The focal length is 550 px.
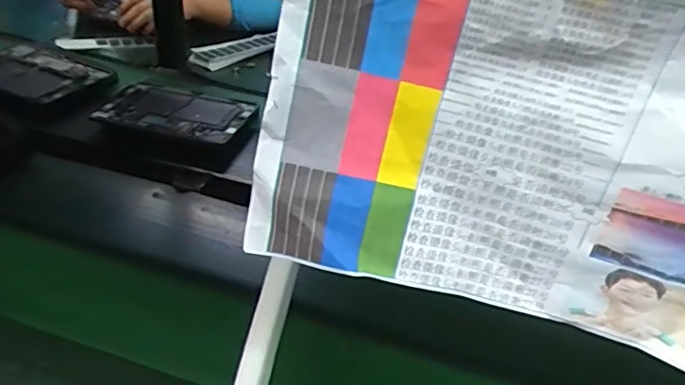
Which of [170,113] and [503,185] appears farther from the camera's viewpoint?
[170,113]

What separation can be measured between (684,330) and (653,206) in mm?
82

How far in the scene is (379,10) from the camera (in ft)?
0.958

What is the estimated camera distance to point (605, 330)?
1.087 ft

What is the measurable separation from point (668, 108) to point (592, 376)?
0.521 metres

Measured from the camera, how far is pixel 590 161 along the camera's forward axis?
0.295 metres

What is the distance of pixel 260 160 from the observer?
0.320m

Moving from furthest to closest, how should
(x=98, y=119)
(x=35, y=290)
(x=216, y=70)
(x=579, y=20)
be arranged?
(x=216, y=70)
(x=98, y=119)
(x=35, y=290)
(x=579, y=20)

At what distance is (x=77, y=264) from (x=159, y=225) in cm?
11.7

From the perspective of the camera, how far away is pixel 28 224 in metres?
0.742

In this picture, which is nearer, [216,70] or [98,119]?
[98,119]

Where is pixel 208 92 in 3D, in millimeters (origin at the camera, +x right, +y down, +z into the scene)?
(-251, -189, 1029)

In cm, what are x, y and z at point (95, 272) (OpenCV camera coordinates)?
(-31.1, 10.0, 68.8)

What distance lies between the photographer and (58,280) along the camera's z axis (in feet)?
2.174

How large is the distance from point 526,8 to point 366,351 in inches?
18.36

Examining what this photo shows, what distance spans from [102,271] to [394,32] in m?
0.549

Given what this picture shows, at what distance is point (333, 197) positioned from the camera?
1.055 ft

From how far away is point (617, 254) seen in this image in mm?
312

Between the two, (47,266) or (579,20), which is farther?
(47,266)

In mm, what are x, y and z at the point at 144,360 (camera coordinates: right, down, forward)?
(-211, 179, 582)

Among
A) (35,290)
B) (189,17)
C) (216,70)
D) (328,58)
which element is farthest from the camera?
(189,17)

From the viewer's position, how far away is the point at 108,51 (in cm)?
110.2

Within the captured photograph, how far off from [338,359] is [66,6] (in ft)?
3.453
